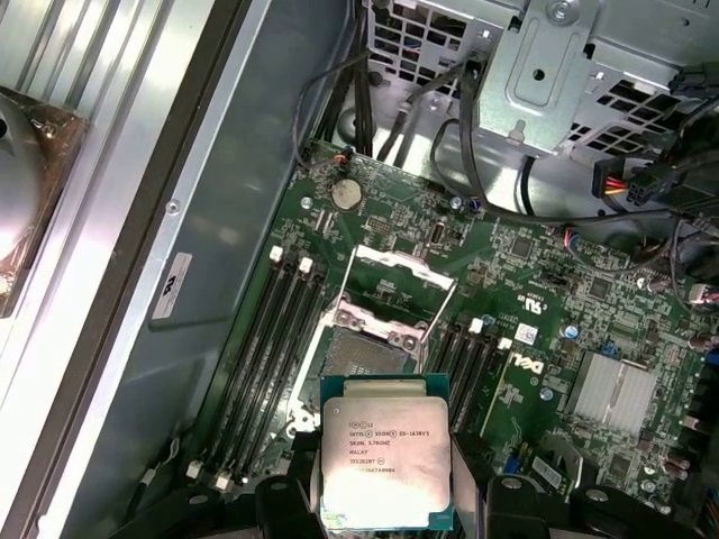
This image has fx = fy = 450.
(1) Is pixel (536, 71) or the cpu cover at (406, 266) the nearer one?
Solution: Pixel (536, 71).
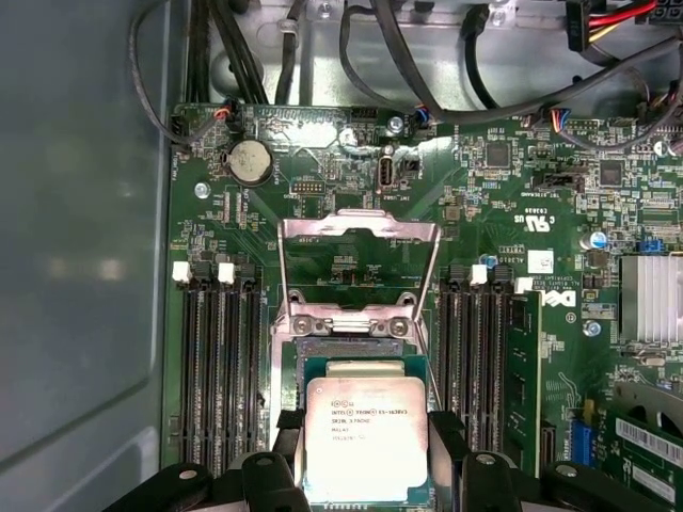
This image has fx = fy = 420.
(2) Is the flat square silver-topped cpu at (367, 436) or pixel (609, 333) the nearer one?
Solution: The flat square silver-topped cpu at (367, 436).
